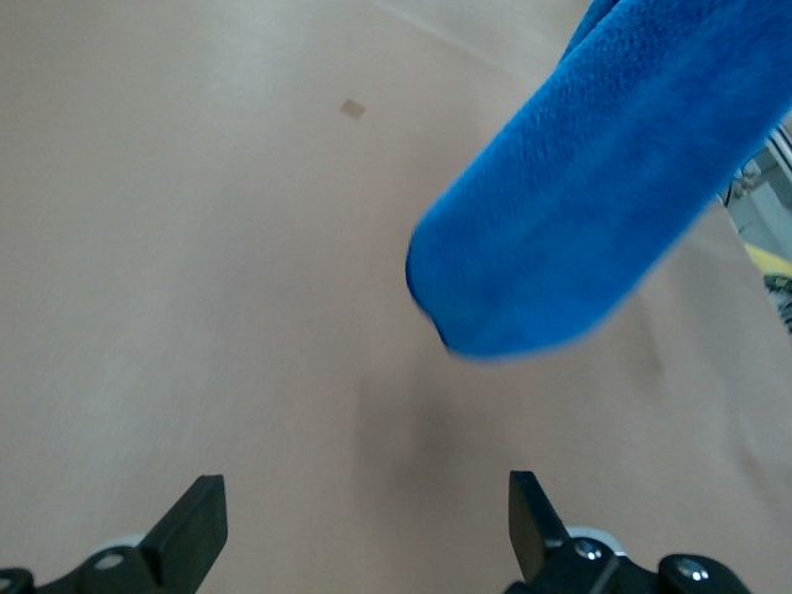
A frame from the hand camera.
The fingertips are 171 mm off the table.
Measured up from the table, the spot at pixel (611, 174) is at 246 mm.
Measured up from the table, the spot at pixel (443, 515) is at 0 mm.
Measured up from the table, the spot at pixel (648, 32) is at 289 mm.
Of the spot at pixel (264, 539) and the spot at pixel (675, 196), the spot at pixel (264, 539) is lower.
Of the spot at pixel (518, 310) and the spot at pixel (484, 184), the spot at pixel (518, 310) is lower.
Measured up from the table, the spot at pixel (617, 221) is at 232 mm.
